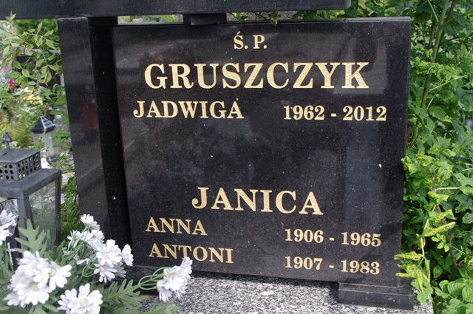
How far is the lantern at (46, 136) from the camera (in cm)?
260.0
